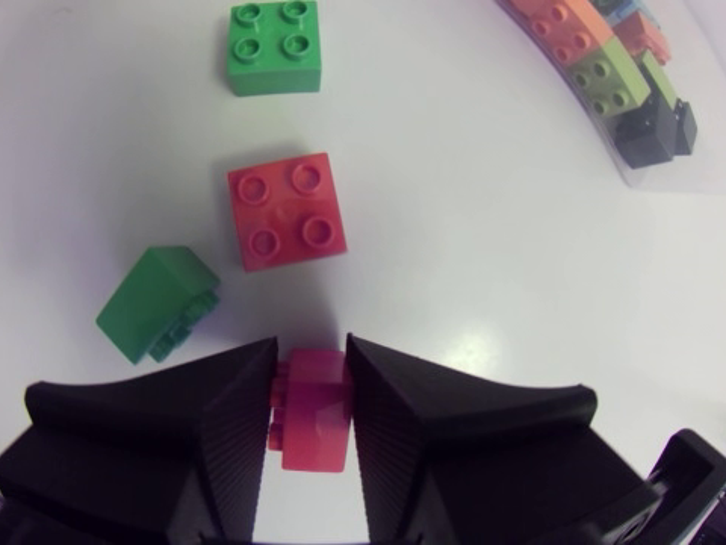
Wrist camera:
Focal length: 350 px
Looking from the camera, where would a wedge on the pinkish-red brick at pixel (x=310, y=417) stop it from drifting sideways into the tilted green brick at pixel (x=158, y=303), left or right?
Left.
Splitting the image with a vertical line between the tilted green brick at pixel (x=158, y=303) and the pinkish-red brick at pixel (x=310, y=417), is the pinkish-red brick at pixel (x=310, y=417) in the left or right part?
Right.
